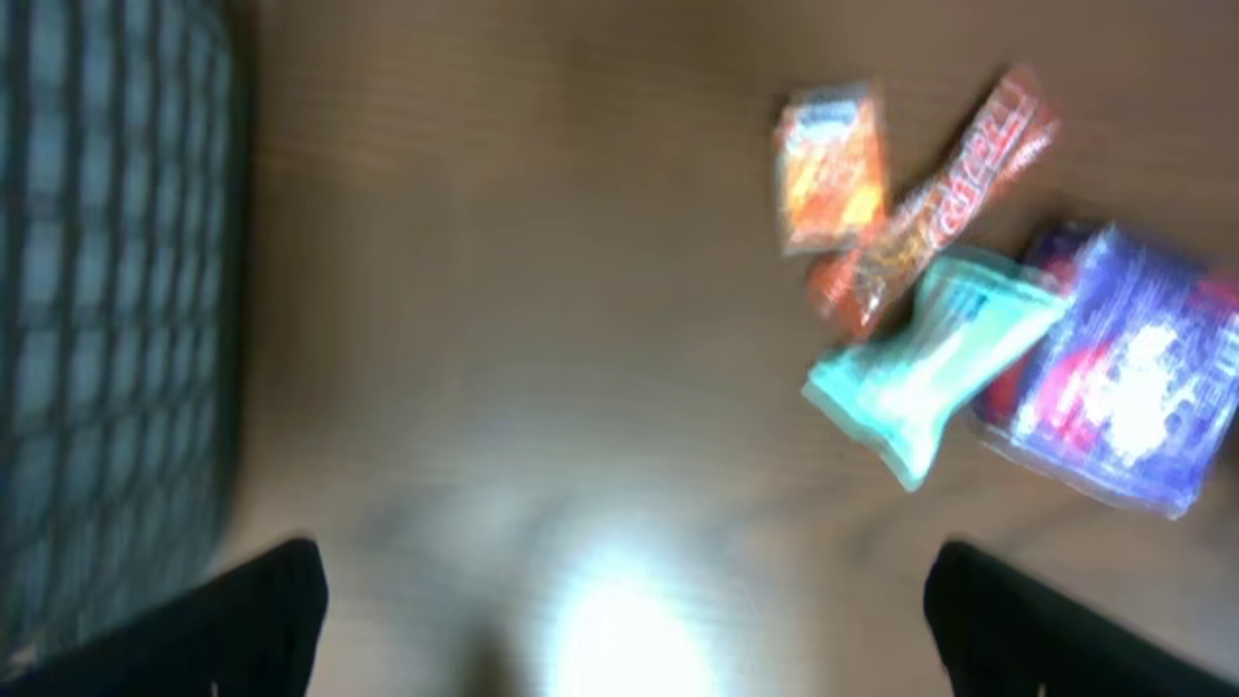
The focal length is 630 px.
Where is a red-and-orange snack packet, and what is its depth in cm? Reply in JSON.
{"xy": [862, 277], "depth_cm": 37.3}
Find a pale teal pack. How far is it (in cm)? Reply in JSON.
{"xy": [893, 386], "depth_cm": 35.6}
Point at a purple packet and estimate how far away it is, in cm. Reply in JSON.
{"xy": [1129, 380], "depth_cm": 33.9}
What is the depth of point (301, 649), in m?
0.089
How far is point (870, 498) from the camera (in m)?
0.395
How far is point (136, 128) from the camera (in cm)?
25.3
